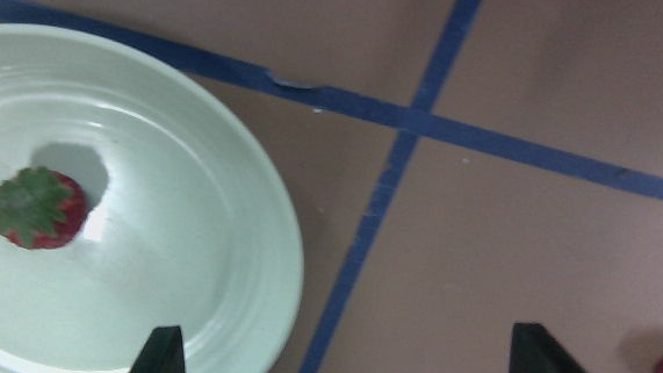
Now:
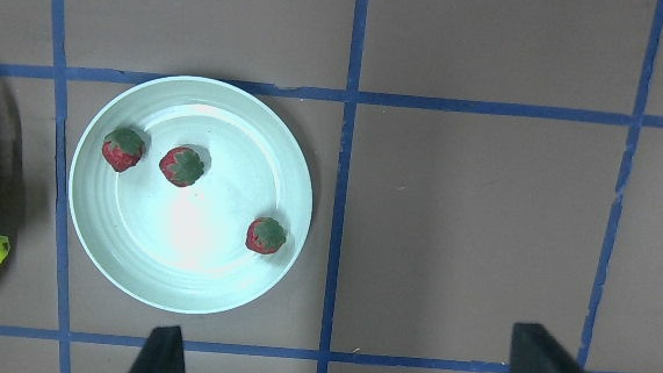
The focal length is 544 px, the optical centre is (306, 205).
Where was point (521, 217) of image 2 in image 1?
[621, 354]
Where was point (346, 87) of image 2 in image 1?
[411, 103]
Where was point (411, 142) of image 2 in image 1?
[495, 220]
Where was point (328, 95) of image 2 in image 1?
[370, 112]
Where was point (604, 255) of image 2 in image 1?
out of view
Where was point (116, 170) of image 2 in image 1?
out of view
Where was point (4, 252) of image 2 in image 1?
out of view
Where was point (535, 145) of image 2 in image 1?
out of view
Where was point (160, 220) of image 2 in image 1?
[2, 281]
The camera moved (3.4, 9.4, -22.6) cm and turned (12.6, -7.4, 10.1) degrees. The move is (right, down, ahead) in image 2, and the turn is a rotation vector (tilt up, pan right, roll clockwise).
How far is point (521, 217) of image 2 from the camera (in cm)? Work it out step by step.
Match in image 1: (621, 354)
Lens distortion: small
With the camera's turn undone = (621, 354) rotated by (-12.6, 7.4, -10.1) degrees = (793, 437)
Parallax in x = 793 - 521 = 272 px
Pixels from centre = 793 - 306 = 487 px
Depth = (focal length · move right - pixels from centre · move ahead) / parallax = (544 · 3.4 - 487 · (-22.6)) / 272 = (1849.6 - (-11006.2)) / 272 = 12855.8 / 272 = 47.3 cm
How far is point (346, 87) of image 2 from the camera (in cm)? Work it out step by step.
Match in image 1: (411, 103)
Lens distortion: small
With the camera's turn undone = (411, 103) rotated by (-12.6, 7.4, -10.1) degrees = (474, 199)
Parallax in x = 474 - 346 = 128 px
Pixels from centre = 474 - 306 = 168 px
Depth = (focal length · move right - pixels from centre · move ahead) / parallax = (544 · 3.4 - 168 · (-22.6)) / 128 = (1849.6 - (-3796.8)) / 128 = 5646.4 / 128 = 44.1 cm
